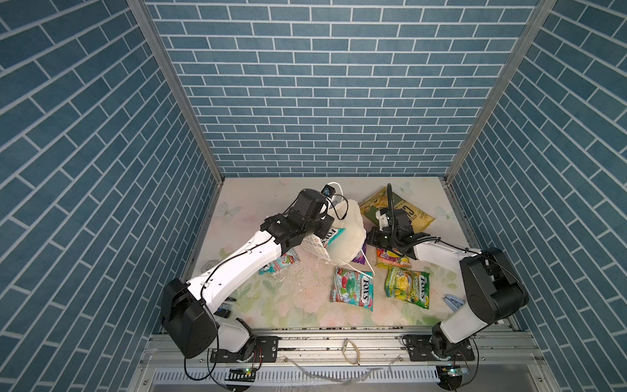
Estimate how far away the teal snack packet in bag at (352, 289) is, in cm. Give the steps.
Edges: (332, 286), (373, 292)
Actual span ≈ 15.0 cm
Span in the image = √((373 - 332)² + (292 - 286)²) = 41 px
Focal length ≈ 240 px
Depth = focal length × actual span / span in the image = 240 × 15.0 / 41 = 87.8 cm
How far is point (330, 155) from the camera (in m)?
1.163
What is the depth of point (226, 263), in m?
0.464
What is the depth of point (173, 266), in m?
0.887
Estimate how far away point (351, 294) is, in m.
0.830
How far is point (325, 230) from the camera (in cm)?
69.1
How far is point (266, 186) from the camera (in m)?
1.224
